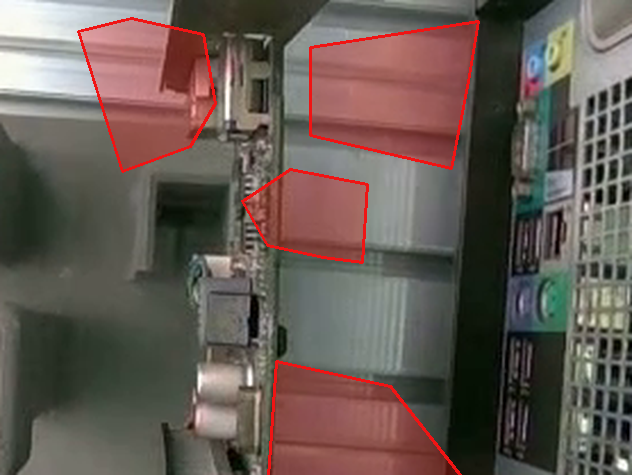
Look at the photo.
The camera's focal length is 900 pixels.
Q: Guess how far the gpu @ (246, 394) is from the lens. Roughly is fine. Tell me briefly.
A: The depth is 14 cm.
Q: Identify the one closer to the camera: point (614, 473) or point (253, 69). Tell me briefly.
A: Point (253, 69), by the look of it.
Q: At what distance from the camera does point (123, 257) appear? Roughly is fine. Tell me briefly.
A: The depth is 27 cm.
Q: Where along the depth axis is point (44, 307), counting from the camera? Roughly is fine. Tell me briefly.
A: Close to 27 cm.
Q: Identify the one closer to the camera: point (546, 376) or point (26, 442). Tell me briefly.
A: It looks like point (26, 442) is nearer.
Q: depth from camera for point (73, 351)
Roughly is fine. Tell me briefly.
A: Its depth is about 27 cm.
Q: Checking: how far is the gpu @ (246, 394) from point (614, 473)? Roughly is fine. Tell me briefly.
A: Best guess: 11 cm.
